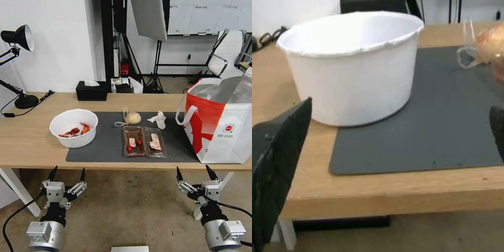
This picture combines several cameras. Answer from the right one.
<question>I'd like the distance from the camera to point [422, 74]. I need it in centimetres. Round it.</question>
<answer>The depth is 47 centimetres.</answer>
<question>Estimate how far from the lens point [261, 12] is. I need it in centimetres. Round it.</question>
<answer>It's about 83 centimetres away.</answer>
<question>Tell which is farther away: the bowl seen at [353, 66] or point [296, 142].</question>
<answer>The bowl seen at [353, 66] is deeper.</answer>
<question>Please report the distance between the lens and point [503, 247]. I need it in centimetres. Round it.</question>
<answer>Roughly 109 centimetres from the viewpoint.</answer>
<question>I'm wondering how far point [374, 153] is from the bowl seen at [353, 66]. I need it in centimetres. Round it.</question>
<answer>They're about 9 centimetres apart.</answer>
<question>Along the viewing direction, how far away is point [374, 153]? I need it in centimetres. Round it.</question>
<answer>Its depth is about 29 centimetres.</answer>
